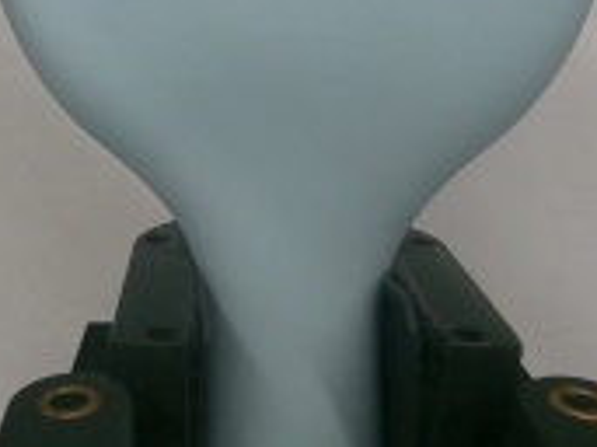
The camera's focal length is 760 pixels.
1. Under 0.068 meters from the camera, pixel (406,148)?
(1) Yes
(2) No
(2)
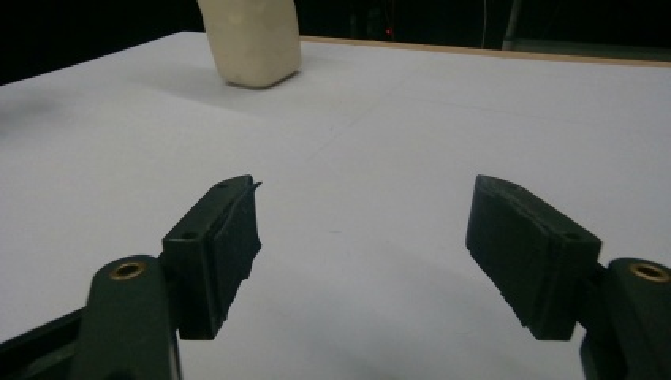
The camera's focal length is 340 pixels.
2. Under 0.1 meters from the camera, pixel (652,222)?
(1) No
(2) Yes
(1)
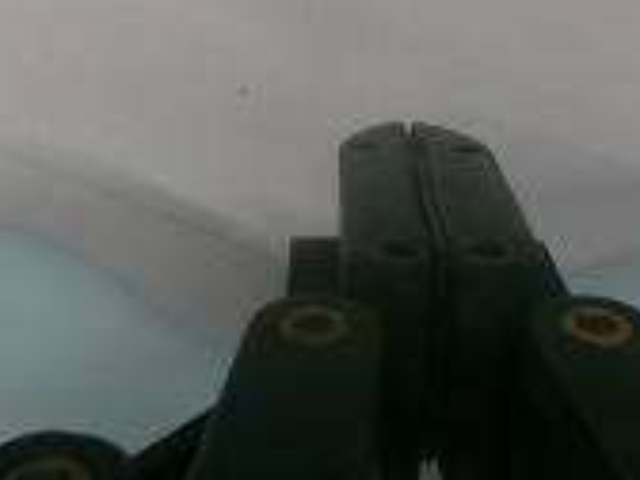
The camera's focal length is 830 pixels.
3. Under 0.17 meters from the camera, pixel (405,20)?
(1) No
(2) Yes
(2)
